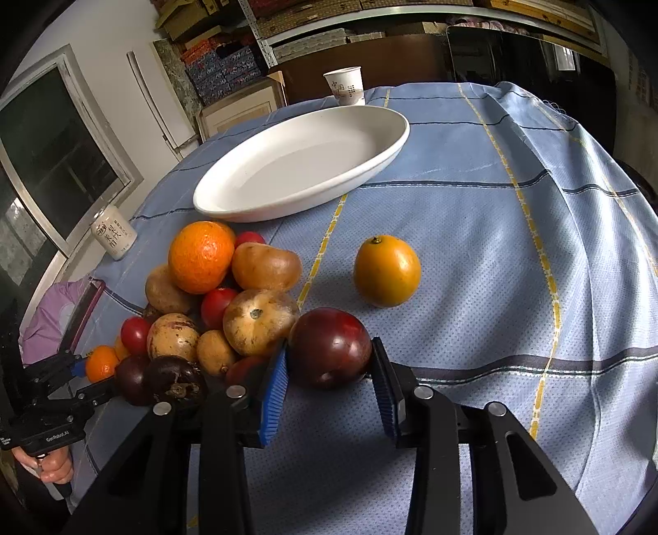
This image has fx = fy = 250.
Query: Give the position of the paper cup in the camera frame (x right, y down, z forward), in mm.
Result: 29, -361, 371
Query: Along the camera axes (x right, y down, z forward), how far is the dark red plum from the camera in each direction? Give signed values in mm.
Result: 0, 27, 101
